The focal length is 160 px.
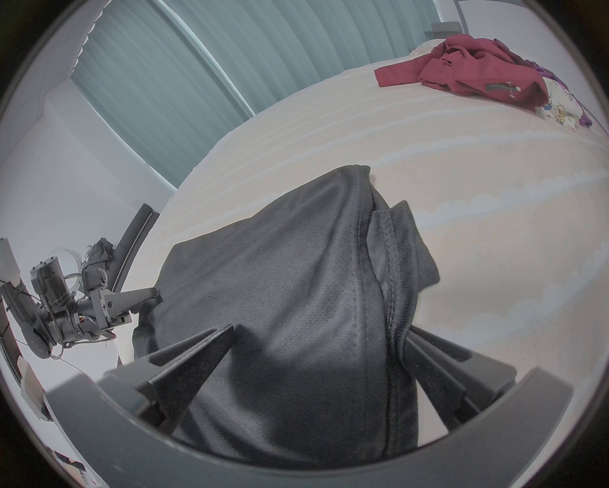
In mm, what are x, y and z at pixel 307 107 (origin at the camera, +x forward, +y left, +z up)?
(394, -11, 398)

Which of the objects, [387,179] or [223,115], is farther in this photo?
[223,115]

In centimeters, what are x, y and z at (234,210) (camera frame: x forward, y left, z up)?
(22.4, 10.0, 4.9)

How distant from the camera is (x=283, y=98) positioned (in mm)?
1080

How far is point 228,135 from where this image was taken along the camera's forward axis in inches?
37.66

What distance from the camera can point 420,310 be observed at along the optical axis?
2.83 inches

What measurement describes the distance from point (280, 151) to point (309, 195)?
0.536ft

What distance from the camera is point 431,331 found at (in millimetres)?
63

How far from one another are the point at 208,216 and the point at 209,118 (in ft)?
5.325

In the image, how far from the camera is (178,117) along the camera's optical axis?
110.7 centimetres

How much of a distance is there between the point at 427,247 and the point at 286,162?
0.214 m

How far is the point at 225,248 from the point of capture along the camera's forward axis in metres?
0.197

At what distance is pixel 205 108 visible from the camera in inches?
42.70

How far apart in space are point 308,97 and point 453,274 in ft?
2.363

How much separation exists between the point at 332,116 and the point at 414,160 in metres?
0.224

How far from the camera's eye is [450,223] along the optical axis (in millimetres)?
83

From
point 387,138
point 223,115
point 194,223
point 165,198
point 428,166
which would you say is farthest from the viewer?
point 165,198

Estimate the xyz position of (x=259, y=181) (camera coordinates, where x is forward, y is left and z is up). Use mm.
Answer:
(236, 68, 95)

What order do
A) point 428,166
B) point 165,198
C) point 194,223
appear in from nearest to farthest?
point 428,166 < point 194,223 < point 165,198

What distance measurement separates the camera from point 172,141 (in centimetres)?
130.7

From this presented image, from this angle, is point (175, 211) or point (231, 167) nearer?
point (231, 167)

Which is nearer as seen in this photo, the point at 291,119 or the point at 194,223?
the point at 194,223
